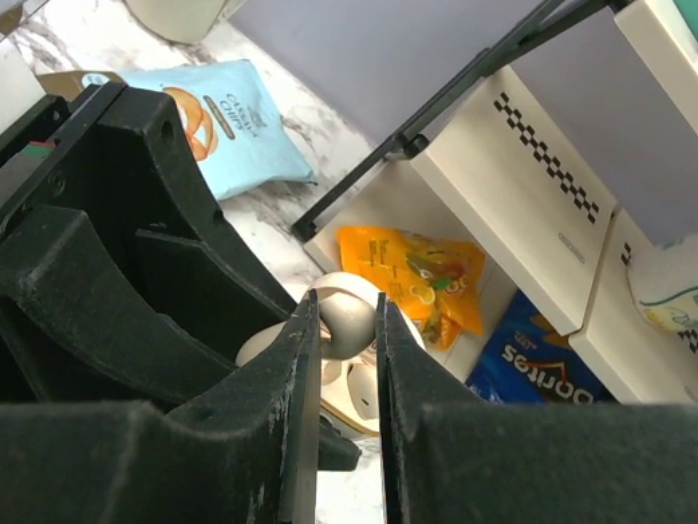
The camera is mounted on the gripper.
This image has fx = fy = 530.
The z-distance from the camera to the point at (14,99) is 11.8 centimeters.
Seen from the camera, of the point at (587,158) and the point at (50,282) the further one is the point at (587,158).
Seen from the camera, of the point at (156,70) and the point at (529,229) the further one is the point at (156,70).
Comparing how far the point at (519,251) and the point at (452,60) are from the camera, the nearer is the point at (519,251).
